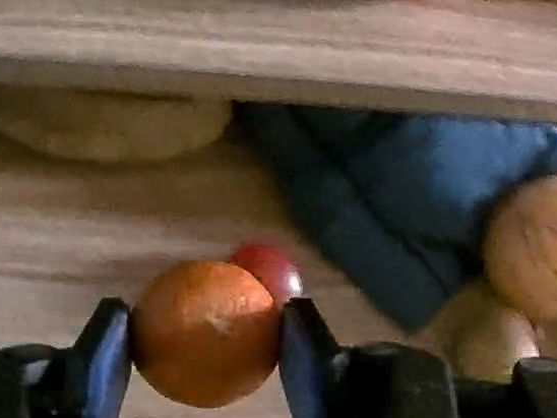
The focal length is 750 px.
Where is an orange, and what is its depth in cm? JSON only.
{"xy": [208, 332], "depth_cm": 13.3}
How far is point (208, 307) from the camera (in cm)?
13.5
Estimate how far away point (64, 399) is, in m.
0.097
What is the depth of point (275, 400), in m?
0.210
